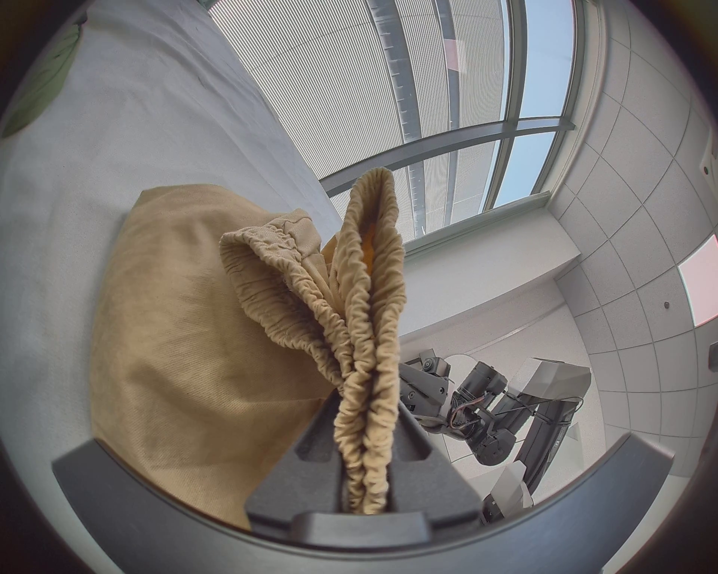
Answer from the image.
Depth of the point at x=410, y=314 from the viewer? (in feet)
6.4

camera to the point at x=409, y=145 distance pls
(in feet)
3.9

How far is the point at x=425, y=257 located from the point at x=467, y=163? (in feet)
3.4

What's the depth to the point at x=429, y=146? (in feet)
3.7

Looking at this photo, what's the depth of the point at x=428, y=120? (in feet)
3.4

